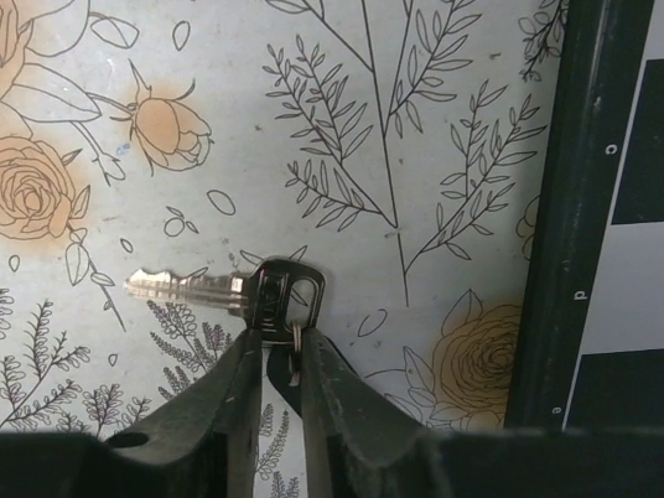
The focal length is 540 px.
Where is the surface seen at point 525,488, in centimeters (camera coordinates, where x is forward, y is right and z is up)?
(3.2, 1.1, -1.4)

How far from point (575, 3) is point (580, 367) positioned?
3.45 inches

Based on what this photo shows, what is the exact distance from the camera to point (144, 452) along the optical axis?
0.06 meters

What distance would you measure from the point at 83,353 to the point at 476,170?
0.386 ft

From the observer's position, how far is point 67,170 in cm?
12.5

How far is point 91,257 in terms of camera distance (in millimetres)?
134

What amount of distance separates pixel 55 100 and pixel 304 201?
0.207 feet

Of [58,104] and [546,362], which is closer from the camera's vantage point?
[58,104]

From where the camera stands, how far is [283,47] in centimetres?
12.3

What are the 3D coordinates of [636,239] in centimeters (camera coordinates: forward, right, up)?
(13.2, 7.1, 0.2)

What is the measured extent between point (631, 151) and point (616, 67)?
0.02 m

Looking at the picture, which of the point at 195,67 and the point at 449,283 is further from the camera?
the point at 449,283

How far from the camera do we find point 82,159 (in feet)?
0.41

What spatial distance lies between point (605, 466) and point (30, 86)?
0.424 feet

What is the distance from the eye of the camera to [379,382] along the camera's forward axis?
0.16m

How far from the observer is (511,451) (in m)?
0.03

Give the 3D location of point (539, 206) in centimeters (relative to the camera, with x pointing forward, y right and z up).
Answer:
(13.5, 5.0, 1.0)

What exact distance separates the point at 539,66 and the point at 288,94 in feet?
0.20

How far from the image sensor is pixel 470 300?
0.513 feet

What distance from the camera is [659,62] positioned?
0.381 ft
